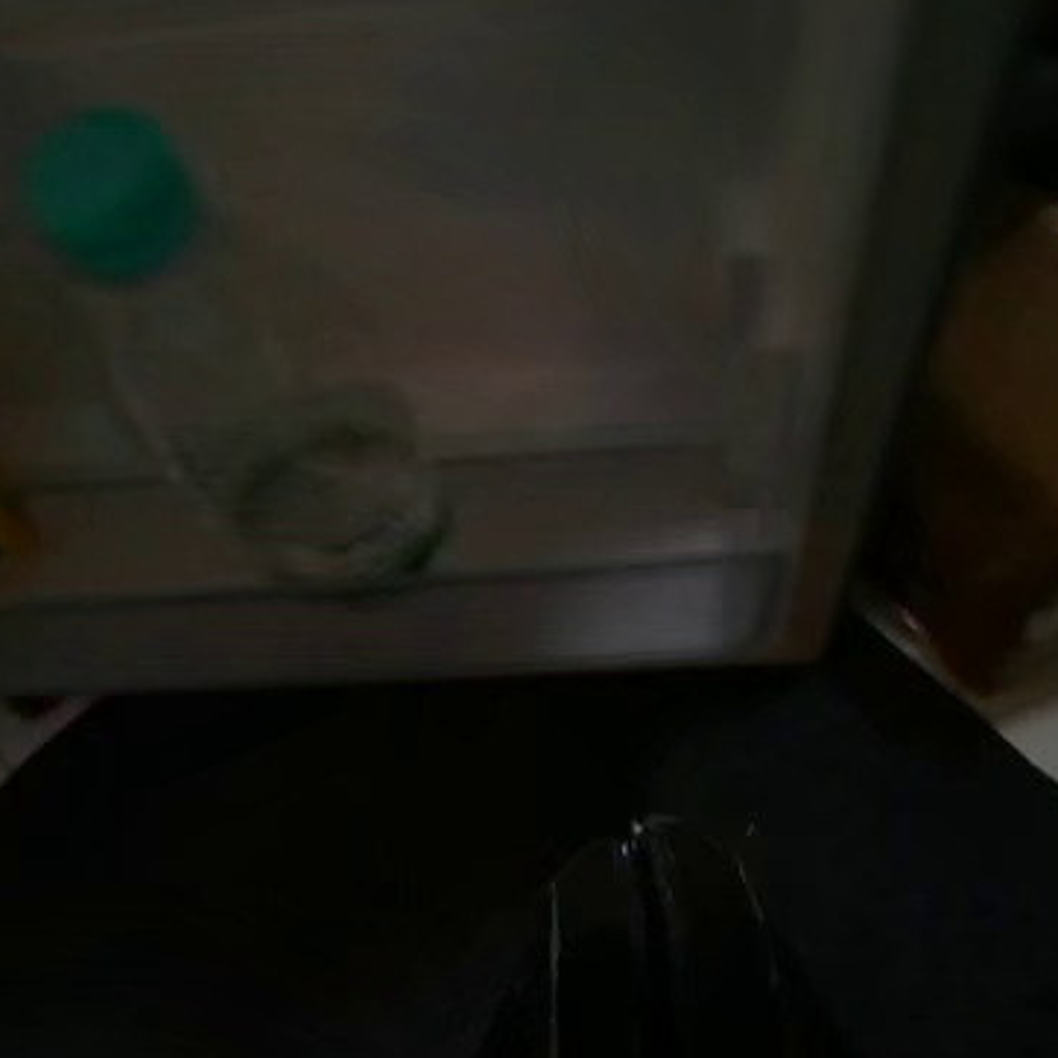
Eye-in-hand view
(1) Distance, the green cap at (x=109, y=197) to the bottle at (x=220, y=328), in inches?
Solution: approx 1.6 inches
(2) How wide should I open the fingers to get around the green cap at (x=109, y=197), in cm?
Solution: My estimate is 3.1 centimeters.
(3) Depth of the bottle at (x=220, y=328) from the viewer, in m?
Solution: Estimated at 0.250 meters.
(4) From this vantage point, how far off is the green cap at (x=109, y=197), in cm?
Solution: Close to 21.5 centimeters.
